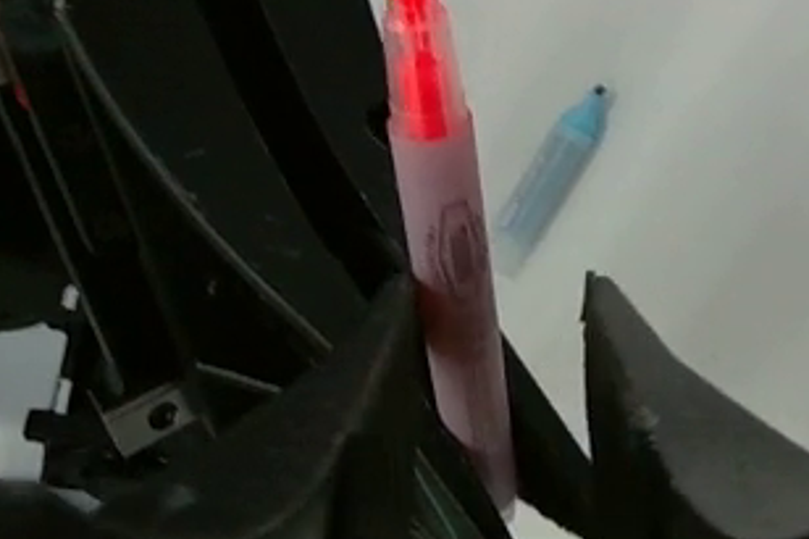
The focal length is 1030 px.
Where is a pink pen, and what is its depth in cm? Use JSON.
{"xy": [434, 159], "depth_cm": 12.9}
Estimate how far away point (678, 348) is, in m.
0.41
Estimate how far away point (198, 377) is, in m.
0.19
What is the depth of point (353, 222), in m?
0.18
